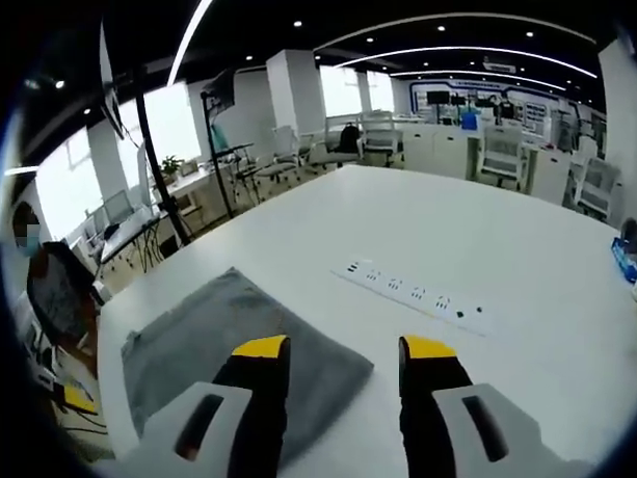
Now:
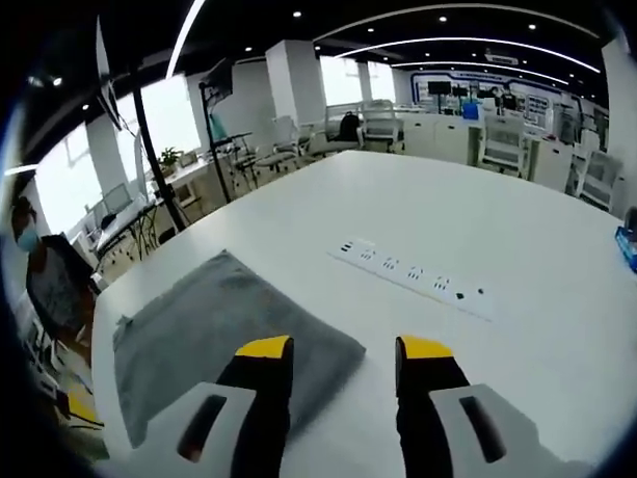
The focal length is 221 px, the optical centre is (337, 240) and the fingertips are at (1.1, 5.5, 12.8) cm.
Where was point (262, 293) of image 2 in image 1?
[273, 313]
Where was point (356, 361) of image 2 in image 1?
[365, 377]
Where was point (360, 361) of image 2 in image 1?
[368, 377]
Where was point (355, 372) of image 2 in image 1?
[364, 388]
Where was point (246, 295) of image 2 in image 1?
[257, 314]
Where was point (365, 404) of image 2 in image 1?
[372, 417]
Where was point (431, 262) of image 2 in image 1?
[433, 280]
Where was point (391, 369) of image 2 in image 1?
[395, 371]
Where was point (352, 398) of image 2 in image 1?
[361, 414]
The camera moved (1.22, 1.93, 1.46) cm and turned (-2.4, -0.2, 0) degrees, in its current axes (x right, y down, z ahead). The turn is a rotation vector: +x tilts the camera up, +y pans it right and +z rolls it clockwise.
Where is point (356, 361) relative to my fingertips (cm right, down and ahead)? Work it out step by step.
Match in image 1: (365, 377)
Lens distortion: too large to triangulate
Depth by eye ≈ 21.0 cm
Right of the camera ≈ 2.0 cm
Down from the camera ≈ 12.9 cm
Offset = (right, down, depth) - fingertips = (2.0, 12.9, 21.0) - (1.1, 5.5, 12.8) = (0.9, 7.4, 8.2) cm
Between the fingers? no
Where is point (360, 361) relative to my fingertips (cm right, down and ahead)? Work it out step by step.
Match in image 1: (368, 377)
Lens distortion: too large to triangulate
Depth by eye ≈ 20.9 cm
Right of the camera ≈ 2.4 cm
Down from the camera ≈ 12.9 cm
Offset = (right, down, depth) - fingertips = (2.4, 12.9, 20.9) - (1.1, 5.5, 12.8) = (1.3, 7.4, 8.1) cm
Between the fingers? no
